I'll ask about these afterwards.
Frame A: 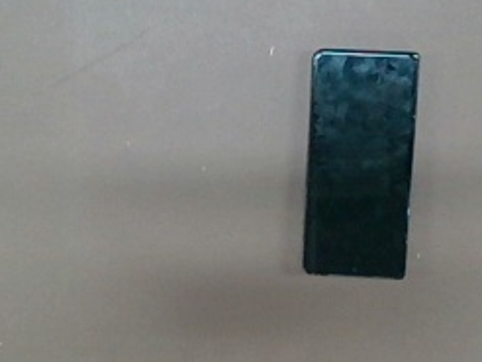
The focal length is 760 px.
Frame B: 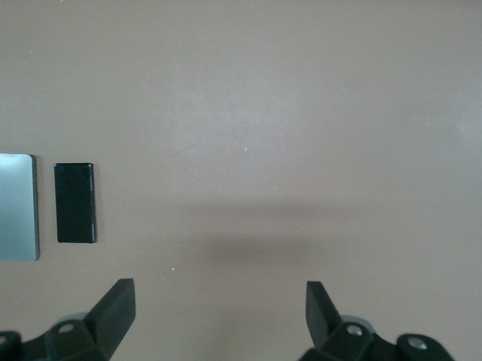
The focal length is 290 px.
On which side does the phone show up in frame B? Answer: left
